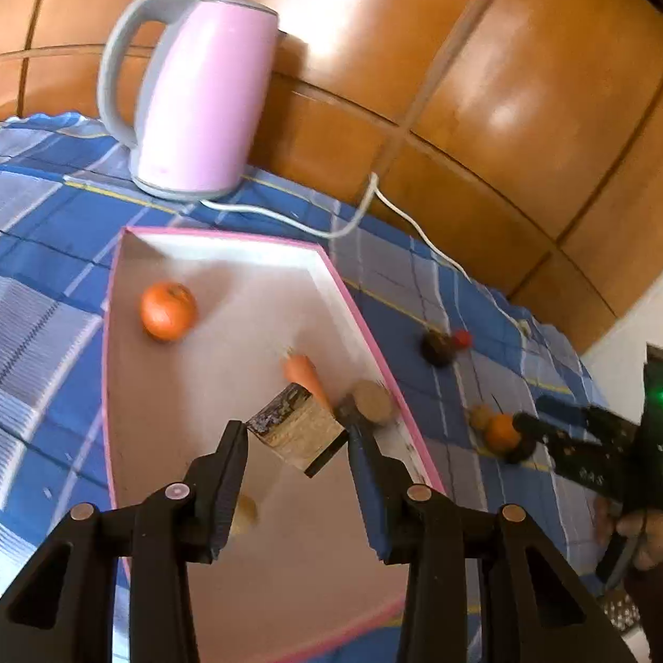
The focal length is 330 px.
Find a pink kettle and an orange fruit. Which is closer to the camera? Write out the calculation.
Pink kettle: pixel (203, 97), depth ≈ 24.4 cm
Orange fruit: pixel (168, 310), depth ≈ 19.2 cm
Depths: 19.2 < 24.4
Closer: orange fruit
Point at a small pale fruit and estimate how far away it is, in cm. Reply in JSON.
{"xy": [243, 515], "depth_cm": 14.2}
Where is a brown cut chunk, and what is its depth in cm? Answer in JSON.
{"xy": [296, 432], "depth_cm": 11.2}
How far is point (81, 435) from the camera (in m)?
0.151
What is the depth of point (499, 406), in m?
0.339
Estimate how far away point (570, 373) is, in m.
0.532
